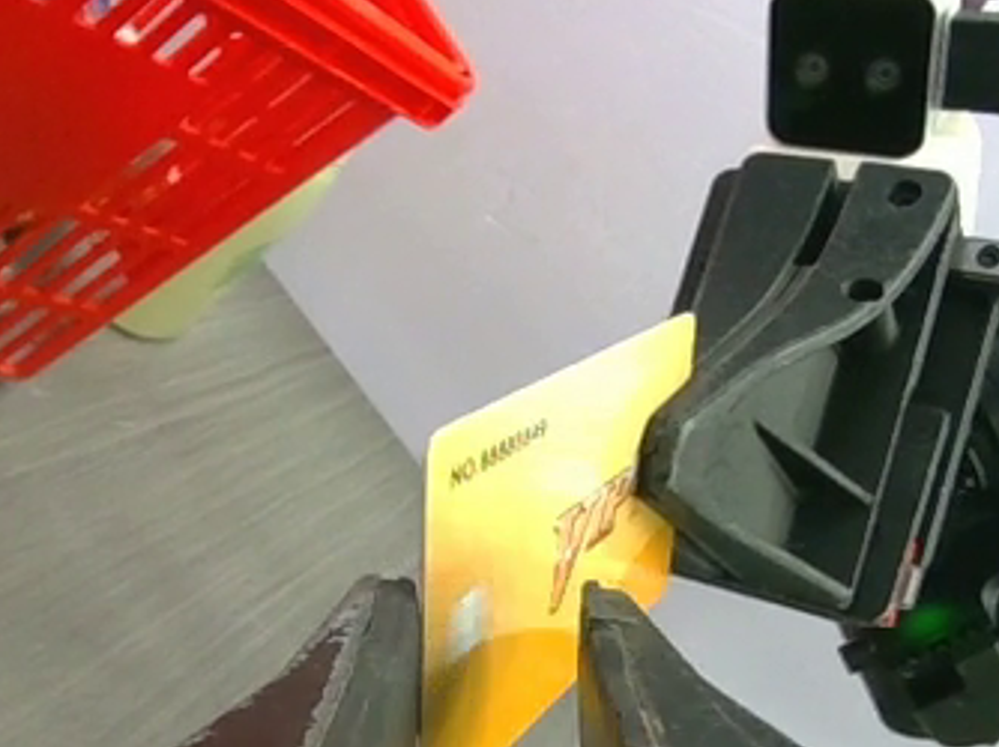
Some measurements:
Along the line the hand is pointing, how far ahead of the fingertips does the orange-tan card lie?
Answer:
0.7 in from the fingertips.
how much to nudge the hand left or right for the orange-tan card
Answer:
Maybe 0.2 in right.
